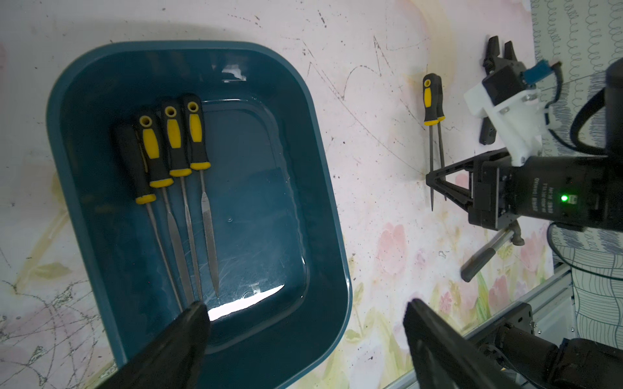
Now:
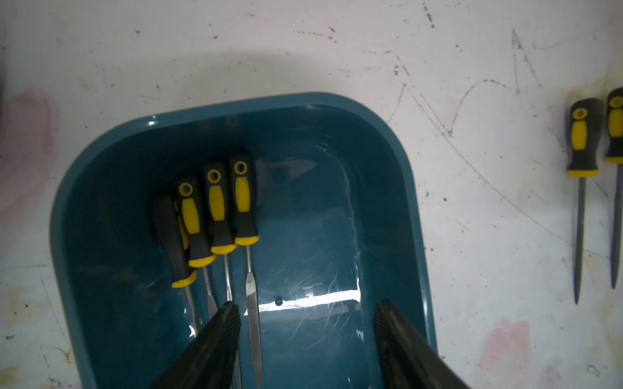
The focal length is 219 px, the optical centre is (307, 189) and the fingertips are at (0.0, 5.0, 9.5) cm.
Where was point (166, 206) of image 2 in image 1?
[129, 135]
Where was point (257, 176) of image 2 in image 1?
[205, 119]
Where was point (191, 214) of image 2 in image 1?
[151, 142]
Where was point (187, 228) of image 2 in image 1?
[147, 154]
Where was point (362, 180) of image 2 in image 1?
[285, 121]
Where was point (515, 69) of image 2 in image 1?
[377, 61]
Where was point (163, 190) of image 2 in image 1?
[125, 122]
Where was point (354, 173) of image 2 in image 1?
[280, 118]
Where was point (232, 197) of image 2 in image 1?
[187, 130]
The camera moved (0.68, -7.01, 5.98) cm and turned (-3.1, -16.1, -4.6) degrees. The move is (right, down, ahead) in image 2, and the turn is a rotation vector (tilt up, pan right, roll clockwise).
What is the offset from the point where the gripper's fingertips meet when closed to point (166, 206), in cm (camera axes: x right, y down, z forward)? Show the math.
Same point in image 1: (129, 135)
Lens distortion: small
With the camera's turn undone = (129, 135) rotated by (3.1, 16.1, 4.6) degrees = (217, 122)
Parallax in y = 122 - 206 = -84 px
Pixels from centre = 122 - 189 = -67 px
Depth = (focal length · move down - pixels from centre · move ahead) / parallax = (219 · (-7.01) - (-67) · 5.98) / (-84) = (-1535.19 - (-400.66)) / (-84) = -1134.53 / (-84) = 13.5 cm
Right of the camera = (x - centre x) · depth / focal length = (166 - 307) · 13.5 / 219 = -8.7 cm
Down from the camera = (y - centre y) · depth / focal length = (206 - 189) · 13.5 / 219 = 1.0 cm
Offset = (right, down, depth) - fingertips = (-8.7, 1.0, 13.5) - (0.0, 5.0, 9.5) = (-8.7, -4.0, 4.0) cm
Between the fingers? no
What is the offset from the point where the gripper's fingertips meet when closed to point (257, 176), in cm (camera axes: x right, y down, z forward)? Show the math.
Same point in image 1: (205, 119)
Lens distortion: small
With the camera's turn undone = (205, 119) rotated by (3.1, 16.1, 4.6) degrees = (277, 107)
Parallax in y = 107 - 176 = -69 px
Pixels from centre = 107 - 189 = -82 px
Depth = (focal length · move down - pixels from centre · move ahead) / parallax = (219 · (-7.01) - (-82) · 5.98) / (-69) = (-1535.19 - (-490.36)) / (-69) = -1044.83 / (-69) = 15.1 cm
Right of the camera = (x - centre x) · depth / focal length = (257 - 307) · 15.1 / 219 = -3.4 cm
Down from the camera = (y - centre y) · depth / focal length = (176 - 189) · 15.1 / 219 = -0.9 cm
Offset = (right, down, depth) - fingertips = (-3.4, -0.9, 15.1) - (0.0, 5.0, 9.5) = (-3.4, -5.9, 5.6) cm
Between the fingers? no
